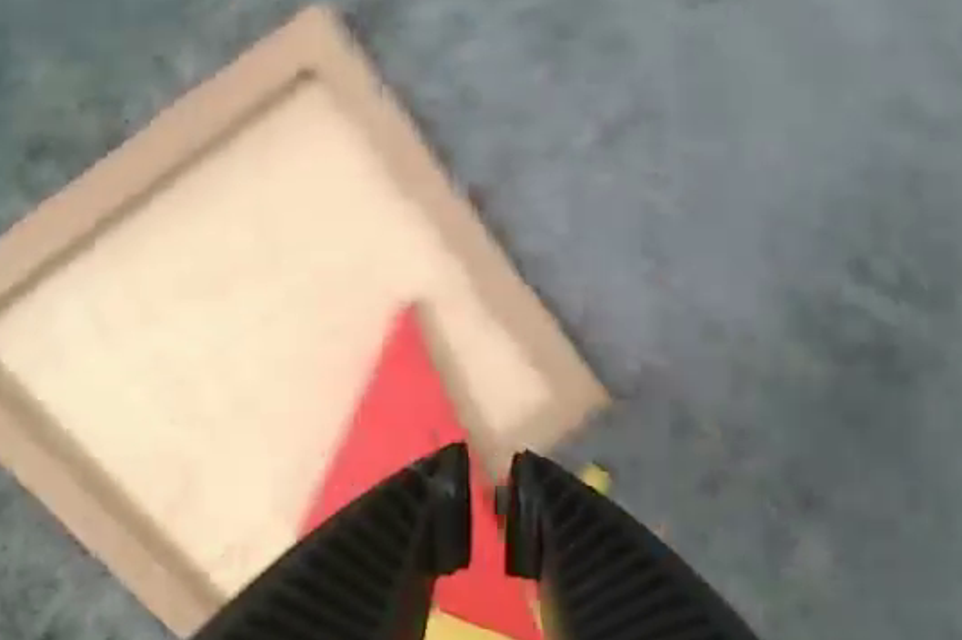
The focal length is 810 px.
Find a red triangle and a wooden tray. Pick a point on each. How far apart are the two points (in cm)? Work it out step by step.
Red triangle: pixel (404, 418), depth ≈ 20.5 cm
Wooden tray: pixel (169, 334), depth ≈ 19.8 cm
Gap in the image plane ≈ 6.0 cm
Depth gap = 20.5 − 19.8 = 0.7 cm
Distance = √(gap in the image plane² + depth gap²) = √(6.0² + 0.7²) = 6.0 cm
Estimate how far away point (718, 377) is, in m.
0.228
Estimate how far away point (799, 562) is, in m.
0.240
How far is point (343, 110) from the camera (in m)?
0.201
